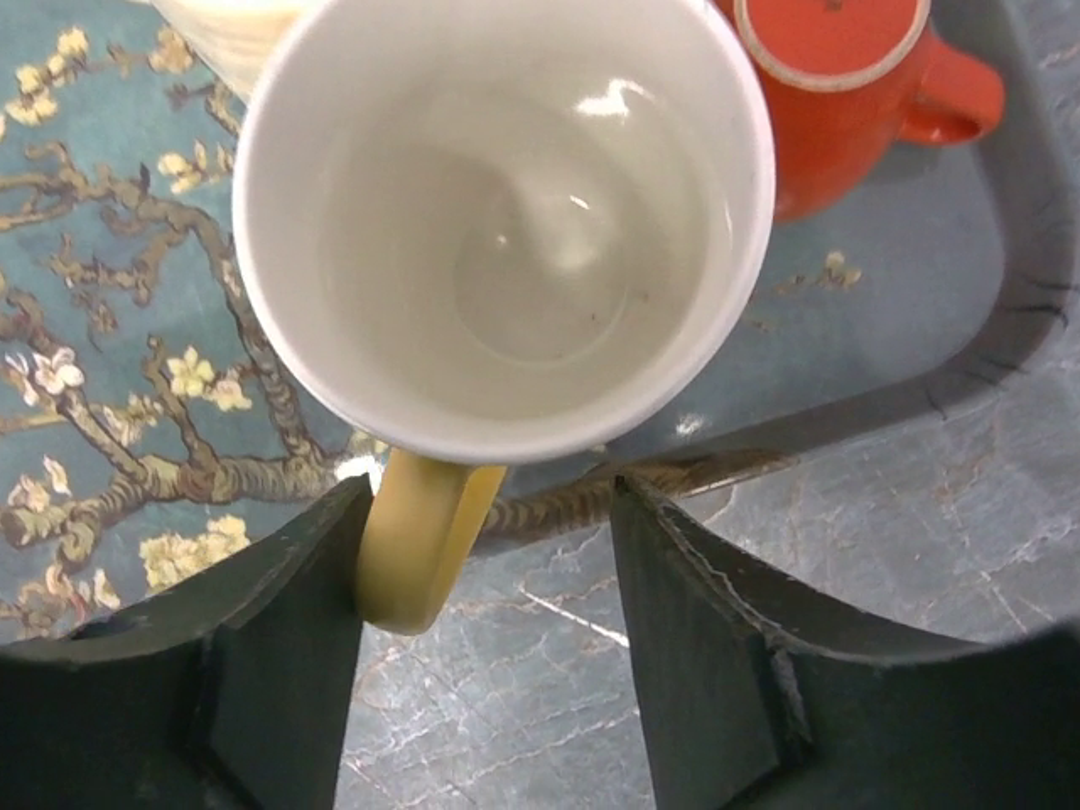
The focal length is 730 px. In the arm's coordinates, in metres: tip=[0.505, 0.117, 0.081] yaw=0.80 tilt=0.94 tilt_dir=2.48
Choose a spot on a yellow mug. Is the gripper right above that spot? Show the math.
Yellow mug: pixel (505, 161)
Where the gripper would land: (491, 489)
Offset right in the image ~ 0.006 m
Offset up in the image ~ 0.061 m
Image right, in the arm's axes = (cos(yaw), sin(yaw)) = (cos(0.80), sin(0.80)) = (0.697, 0.717)
Image up, in the arm's axes = (-sin(yaw), cos(yaw)) = (-0.717, 0.697)
Move = offset right * image right + offset up * image up = 0.006 * (0.697, 0.717) + 0.061 * (-0.717, 0.697) = (-0.040, 0.047) m
New position = tip + move = (0.505, 0.117) + (-0.040, 0.047) = (0.465, 0.164) m
Length of the move = sqrt((-0.040)**2 + 0.047**2) = 0.062 m
Lined up (within 0.02 m)? 0.062 >= 0.02, so no
